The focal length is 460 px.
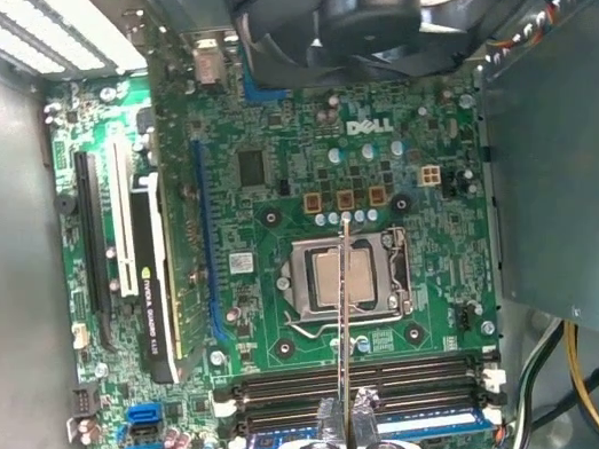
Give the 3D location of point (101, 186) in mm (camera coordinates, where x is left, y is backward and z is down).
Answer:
(111, -260, -21)

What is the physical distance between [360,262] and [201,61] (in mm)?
136

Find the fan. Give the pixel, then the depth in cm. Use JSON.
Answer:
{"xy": [341, 6], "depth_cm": 15.0}

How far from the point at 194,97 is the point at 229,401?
0.170 m

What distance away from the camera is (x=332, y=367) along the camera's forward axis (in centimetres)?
25.8

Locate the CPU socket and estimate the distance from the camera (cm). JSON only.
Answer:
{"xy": [360, 278], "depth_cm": 25.3}

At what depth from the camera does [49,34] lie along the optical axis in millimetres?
209

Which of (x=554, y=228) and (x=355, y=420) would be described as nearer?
(x=355, y=420)

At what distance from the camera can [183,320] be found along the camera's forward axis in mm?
195

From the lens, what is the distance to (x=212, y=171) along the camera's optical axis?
0.262 meters

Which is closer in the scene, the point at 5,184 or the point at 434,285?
the point at 5,184

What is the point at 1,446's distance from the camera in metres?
0.200

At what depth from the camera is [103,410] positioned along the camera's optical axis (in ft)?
0.845

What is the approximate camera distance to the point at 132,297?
0.848ft

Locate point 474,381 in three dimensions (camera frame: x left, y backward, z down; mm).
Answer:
(-99, -249, 89)

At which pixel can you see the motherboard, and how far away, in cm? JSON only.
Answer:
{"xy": [296, 166], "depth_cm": 26.1}

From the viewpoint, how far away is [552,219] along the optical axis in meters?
0.207

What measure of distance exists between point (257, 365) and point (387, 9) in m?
0.195

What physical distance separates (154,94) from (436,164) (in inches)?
6.17
